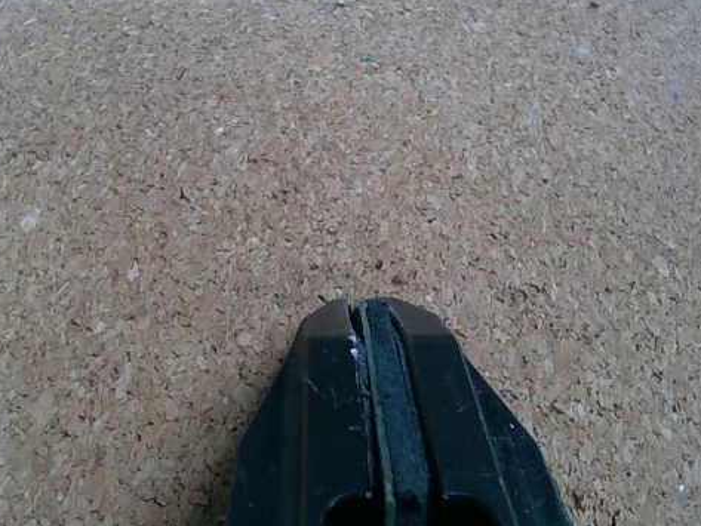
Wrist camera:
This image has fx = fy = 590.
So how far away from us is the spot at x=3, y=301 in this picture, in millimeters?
about 99 millimeters
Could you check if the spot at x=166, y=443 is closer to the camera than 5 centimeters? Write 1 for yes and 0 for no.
0
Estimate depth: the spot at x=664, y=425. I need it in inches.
about 4.1 inches
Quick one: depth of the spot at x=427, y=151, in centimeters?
about 13.1 centimeters
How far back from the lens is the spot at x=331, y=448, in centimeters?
about 6.1 centimeters
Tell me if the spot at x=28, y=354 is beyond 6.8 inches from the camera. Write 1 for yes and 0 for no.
0
